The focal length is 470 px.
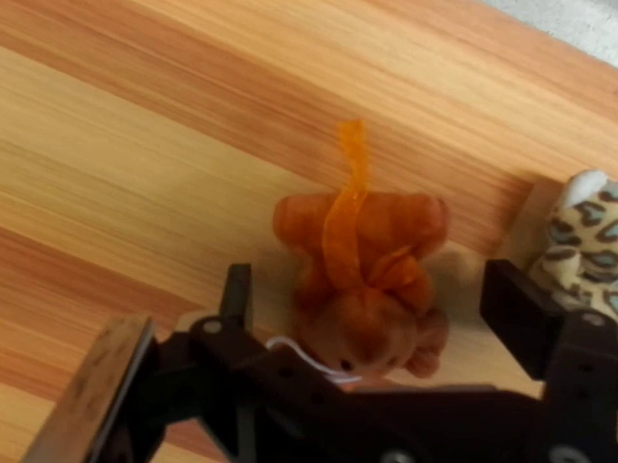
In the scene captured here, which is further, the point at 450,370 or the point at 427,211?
the point at 450,370

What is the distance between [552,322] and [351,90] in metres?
0.105

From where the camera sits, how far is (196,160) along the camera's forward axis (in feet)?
0.598

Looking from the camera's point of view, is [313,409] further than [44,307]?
No

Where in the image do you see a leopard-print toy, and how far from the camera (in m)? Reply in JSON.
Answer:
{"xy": [609, 240], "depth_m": 0.154}

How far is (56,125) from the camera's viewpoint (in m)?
0.178

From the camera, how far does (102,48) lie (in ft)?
0.564

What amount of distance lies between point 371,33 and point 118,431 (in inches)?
5.98

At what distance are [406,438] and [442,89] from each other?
14.1 centimetres

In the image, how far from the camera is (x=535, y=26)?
0.578ft

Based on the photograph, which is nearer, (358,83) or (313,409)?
(313,409)

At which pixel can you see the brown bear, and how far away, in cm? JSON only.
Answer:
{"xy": [366, 318], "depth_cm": 16.2}

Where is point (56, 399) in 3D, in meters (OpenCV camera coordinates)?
(-0.110, 0.073, 0.202)

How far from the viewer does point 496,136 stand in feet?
0.605

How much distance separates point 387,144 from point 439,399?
0.112 meters

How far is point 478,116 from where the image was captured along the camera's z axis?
182 millimetres

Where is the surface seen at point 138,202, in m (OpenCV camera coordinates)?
(-0.068, -0.011, 0.185)

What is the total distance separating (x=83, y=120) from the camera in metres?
0.177

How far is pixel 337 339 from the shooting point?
0.165 metres
